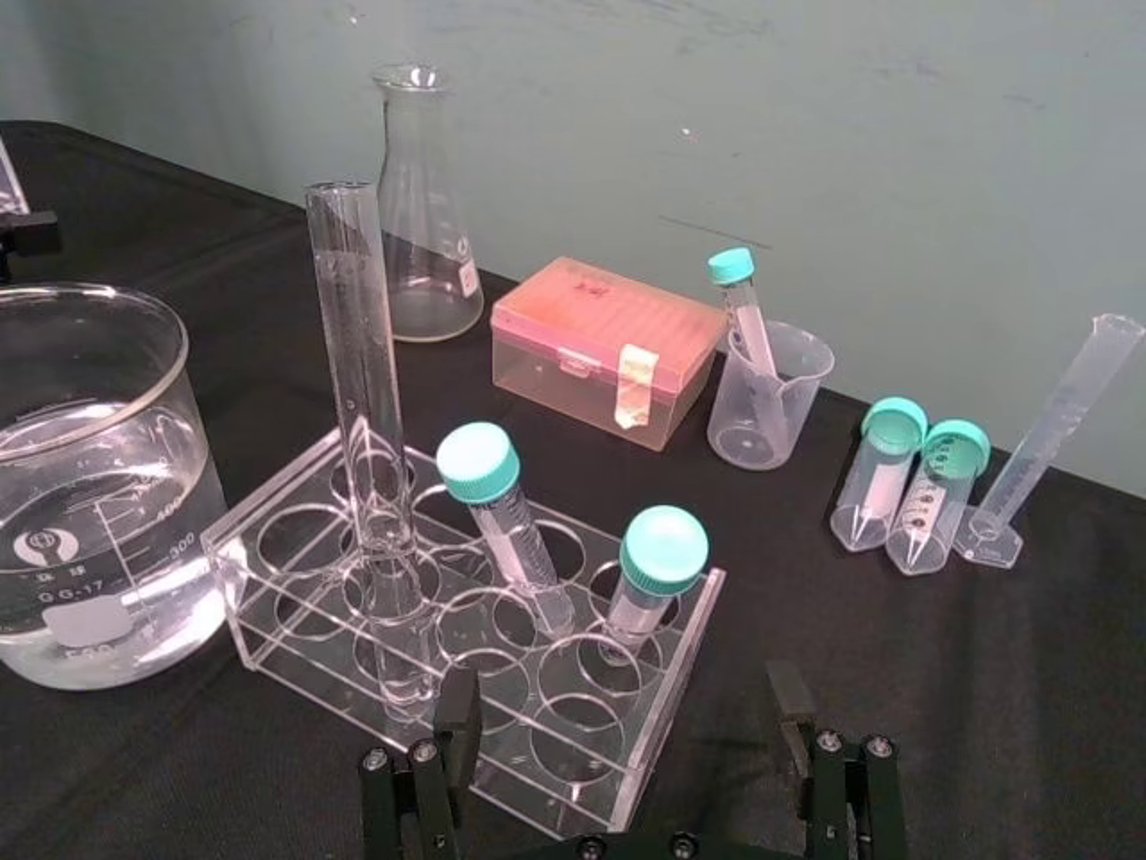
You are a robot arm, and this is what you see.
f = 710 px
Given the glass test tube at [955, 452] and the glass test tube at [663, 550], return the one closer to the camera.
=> glass test tube at [663, 550]
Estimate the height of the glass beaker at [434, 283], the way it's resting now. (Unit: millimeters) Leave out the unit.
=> 148
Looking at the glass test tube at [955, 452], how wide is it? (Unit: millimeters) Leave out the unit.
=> 32
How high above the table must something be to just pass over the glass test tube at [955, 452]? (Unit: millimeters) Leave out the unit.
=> 34
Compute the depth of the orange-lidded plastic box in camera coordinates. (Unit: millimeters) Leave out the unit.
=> 369
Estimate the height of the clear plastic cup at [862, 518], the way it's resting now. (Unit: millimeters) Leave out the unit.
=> 30
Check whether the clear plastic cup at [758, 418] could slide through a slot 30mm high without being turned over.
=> no
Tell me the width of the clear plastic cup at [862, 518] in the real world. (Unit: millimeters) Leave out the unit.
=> 29
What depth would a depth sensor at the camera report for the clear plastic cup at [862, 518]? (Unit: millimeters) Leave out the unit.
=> 353
